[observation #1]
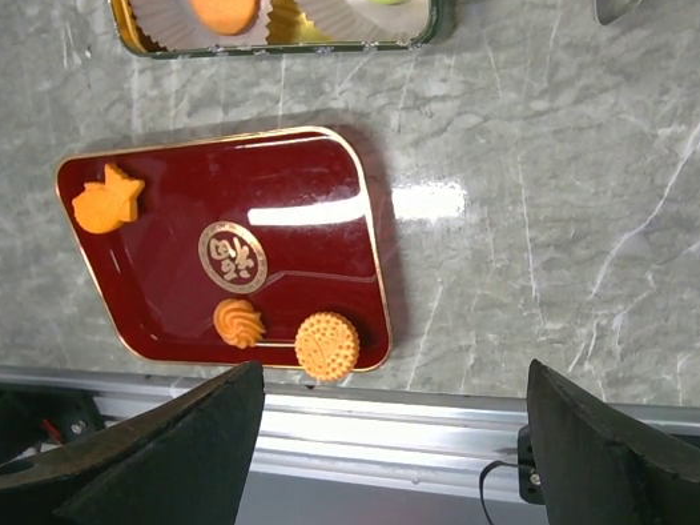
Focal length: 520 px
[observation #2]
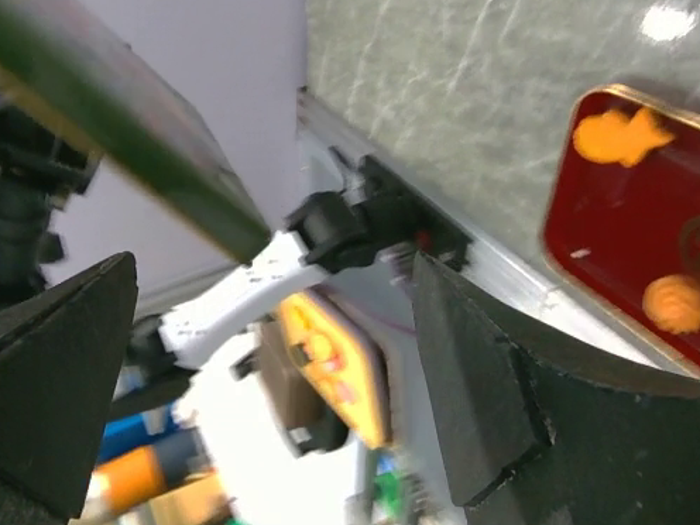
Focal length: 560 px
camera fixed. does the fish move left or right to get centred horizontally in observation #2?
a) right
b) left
b)
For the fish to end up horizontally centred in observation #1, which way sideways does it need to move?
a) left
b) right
b)
